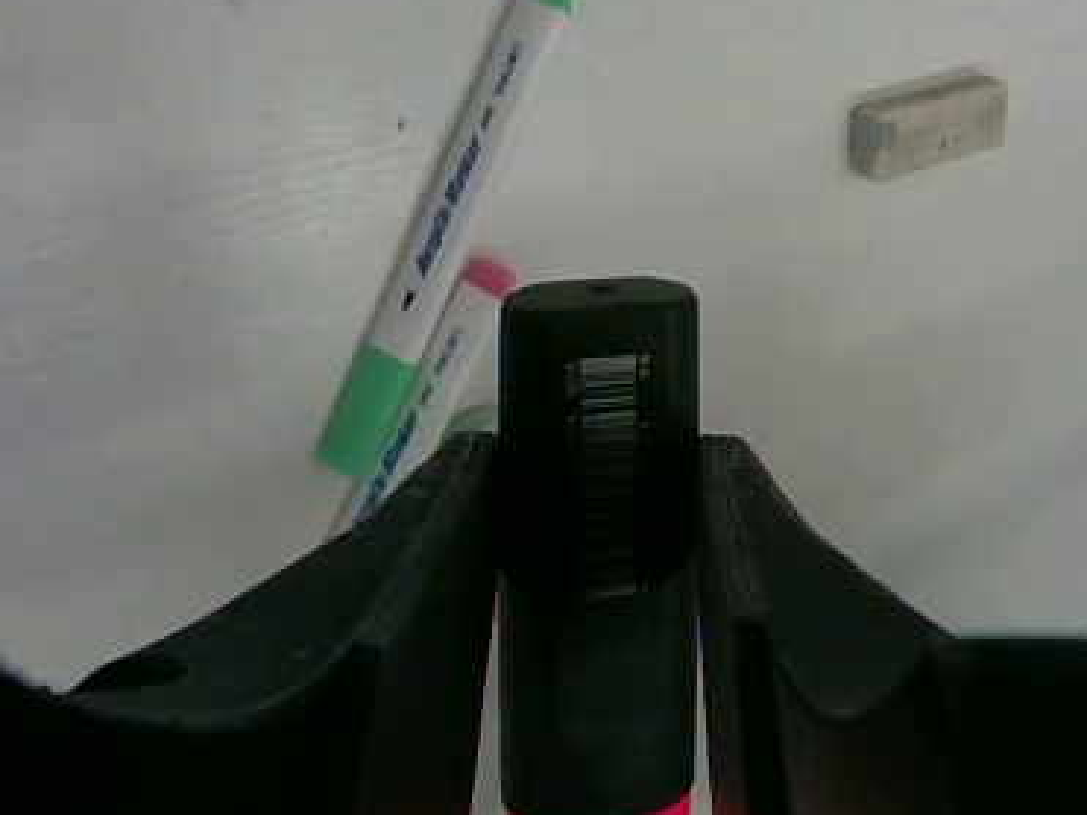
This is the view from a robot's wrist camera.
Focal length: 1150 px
Would moving the small grey block at pixel (930, 121) leftward in the camera view bring it horizontally closer to the green cap at pixel (370, 400)? yes
If the small grey block at pixel (930, 121) tows the green cap at pixel (370, 400) behind it, which way is the pair heading in the image, right or left? right
